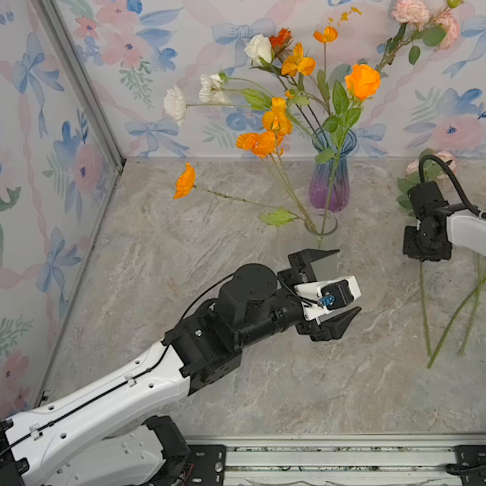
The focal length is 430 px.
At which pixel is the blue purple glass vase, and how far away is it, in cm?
(330, 184), 106.6 cm
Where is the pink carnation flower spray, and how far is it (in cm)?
(438, 28), 93.1 cm
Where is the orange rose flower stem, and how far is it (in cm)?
(363, 81), 78.0 cm
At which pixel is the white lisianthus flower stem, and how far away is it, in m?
(215, 88), 0.814 m
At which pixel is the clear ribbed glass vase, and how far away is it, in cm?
(321, 222), 87.7 cm
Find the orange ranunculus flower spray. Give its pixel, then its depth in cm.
(263, 144), 71.7 cm
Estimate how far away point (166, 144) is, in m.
1.227
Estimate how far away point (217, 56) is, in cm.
101.7
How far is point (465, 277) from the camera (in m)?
1.001
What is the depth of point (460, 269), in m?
1.019
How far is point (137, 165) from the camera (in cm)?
123.4
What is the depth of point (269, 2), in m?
0.934
